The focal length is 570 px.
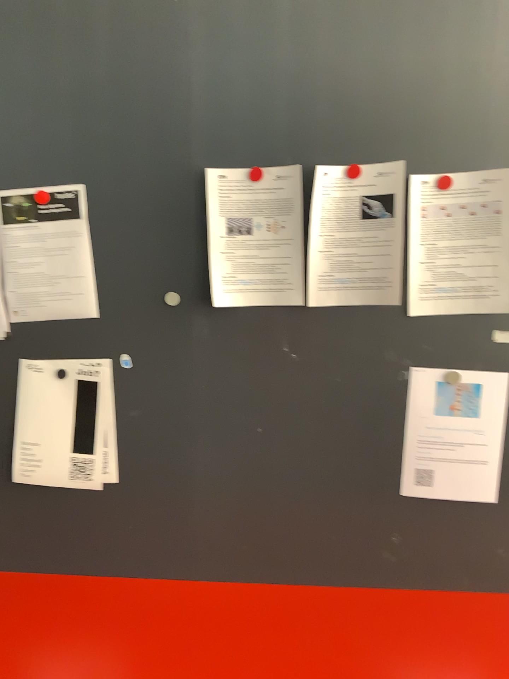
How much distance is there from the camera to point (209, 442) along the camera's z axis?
1.32 m

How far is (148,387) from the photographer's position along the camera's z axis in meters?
1.31

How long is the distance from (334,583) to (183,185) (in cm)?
98

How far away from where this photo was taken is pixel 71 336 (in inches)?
51.5

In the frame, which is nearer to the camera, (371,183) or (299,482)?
(371,183)

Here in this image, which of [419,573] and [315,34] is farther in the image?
[419,573]

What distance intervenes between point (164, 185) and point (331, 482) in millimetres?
771

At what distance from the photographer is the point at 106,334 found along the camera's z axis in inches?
51.3

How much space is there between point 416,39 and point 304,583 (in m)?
1.23

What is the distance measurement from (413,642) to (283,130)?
3.56 ft

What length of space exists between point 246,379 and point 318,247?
338 mm

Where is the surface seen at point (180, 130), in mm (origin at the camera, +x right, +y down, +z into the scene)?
(-158, -437, 1226)

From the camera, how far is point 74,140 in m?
1.25

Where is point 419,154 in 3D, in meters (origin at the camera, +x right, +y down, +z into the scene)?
(0.35, -0.38, 1.21)

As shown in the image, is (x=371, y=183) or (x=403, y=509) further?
(x=403, y=509)

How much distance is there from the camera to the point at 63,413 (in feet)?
4.36

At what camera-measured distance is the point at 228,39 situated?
1.20 metres

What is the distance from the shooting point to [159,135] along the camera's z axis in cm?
123

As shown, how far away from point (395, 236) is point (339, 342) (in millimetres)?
259

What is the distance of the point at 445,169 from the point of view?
121cm

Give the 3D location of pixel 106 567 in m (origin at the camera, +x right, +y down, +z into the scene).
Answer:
(-0.36, 0.57, 1.37)
